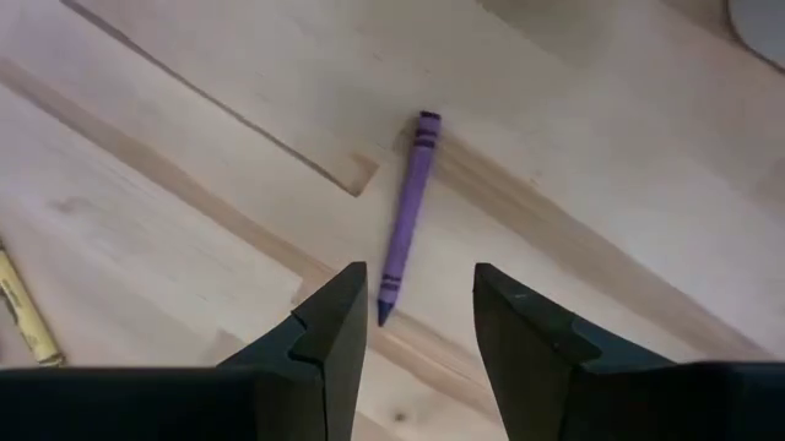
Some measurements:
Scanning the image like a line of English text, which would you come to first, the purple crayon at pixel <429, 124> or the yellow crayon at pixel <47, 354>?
The yellow crayon
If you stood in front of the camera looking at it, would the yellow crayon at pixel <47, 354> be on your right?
Yes
